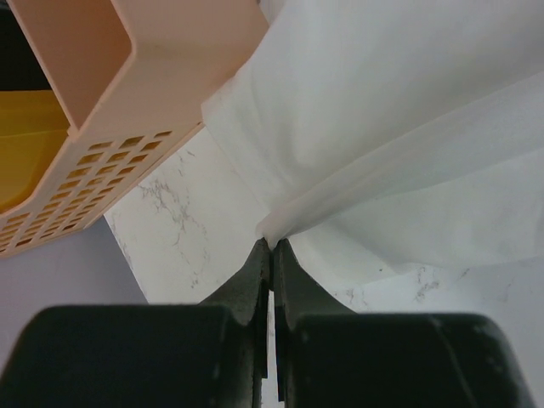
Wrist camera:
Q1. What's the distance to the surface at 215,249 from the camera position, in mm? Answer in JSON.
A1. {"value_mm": 261}

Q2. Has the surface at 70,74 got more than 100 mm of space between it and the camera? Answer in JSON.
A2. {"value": true}

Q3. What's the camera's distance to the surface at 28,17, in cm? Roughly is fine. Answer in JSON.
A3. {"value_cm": 15}

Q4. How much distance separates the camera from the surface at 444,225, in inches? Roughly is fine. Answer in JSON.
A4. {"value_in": 6}

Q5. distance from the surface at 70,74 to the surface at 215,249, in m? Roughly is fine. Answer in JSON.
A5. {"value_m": 0.15}

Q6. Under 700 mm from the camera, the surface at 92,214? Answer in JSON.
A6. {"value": true}

